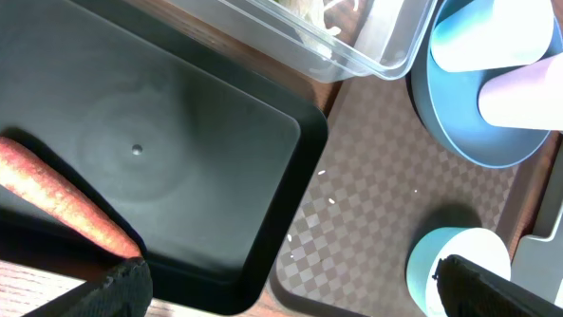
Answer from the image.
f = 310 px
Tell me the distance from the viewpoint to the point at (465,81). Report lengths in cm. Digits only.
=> 35.2
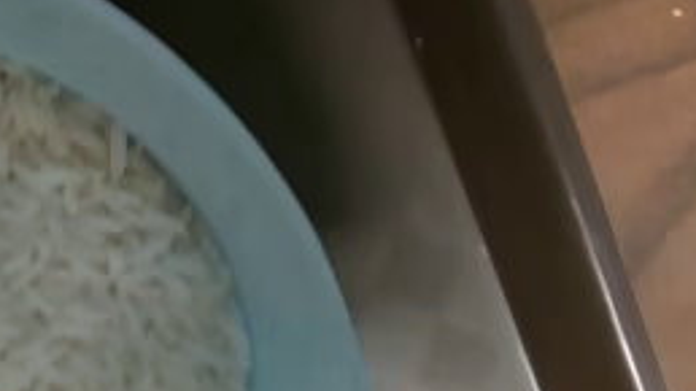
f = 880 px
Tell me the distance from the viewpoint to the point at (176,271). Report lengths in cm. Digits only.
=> 12.0
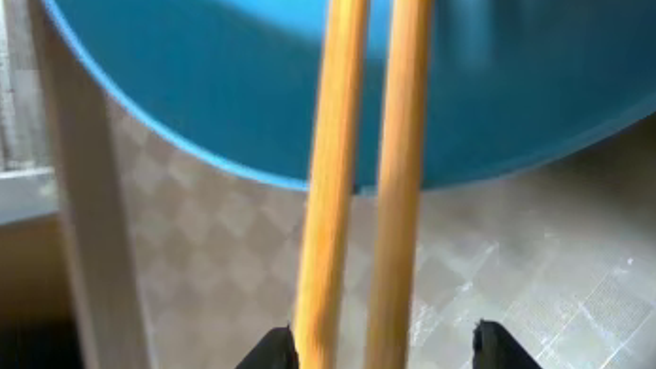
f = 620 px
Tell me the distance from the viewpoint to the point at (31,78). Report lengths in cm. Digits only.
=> 20.8
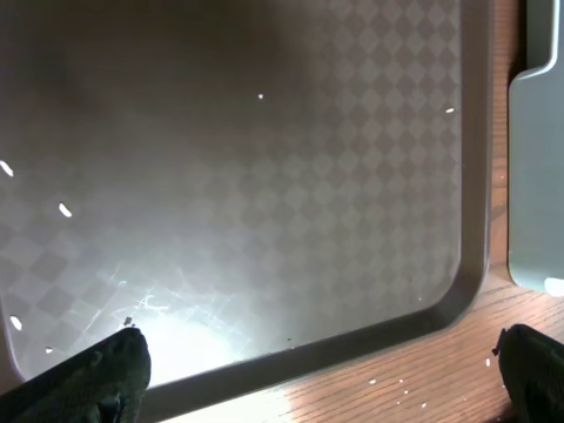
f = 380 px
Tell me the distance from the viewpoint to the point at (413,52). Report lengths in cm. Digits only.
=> 23.5
